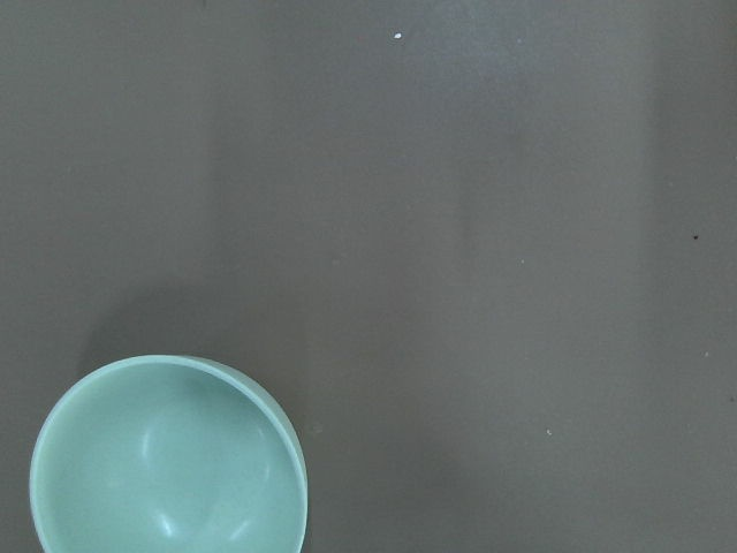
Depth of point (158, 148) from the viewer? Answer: about 11.5in
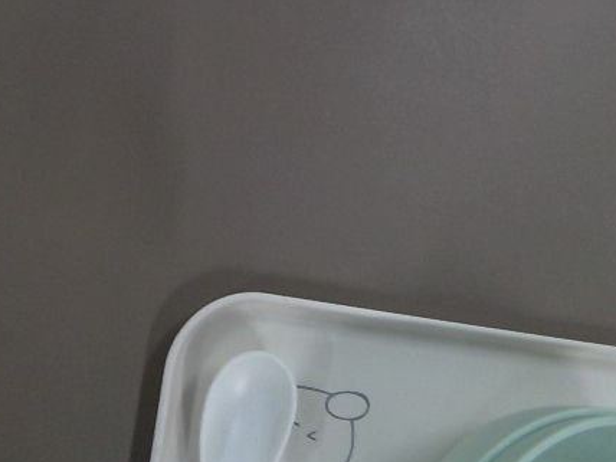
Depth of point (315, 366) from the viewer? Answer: about 11.1in
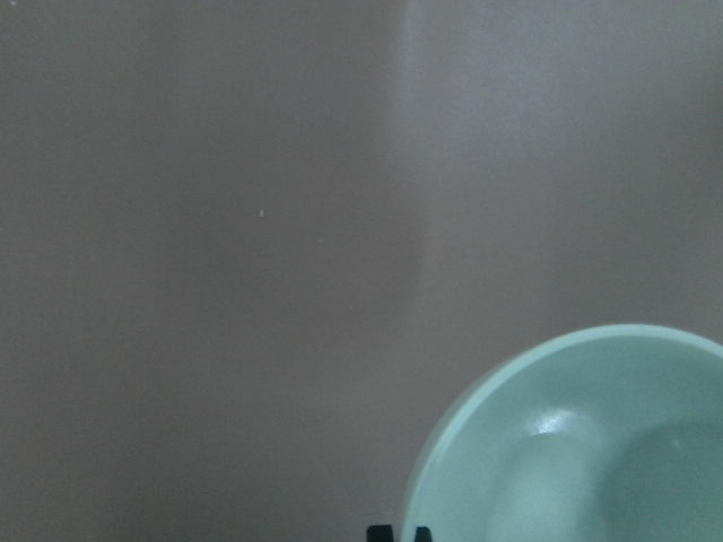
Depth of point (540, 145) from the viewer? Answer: about 12.7in
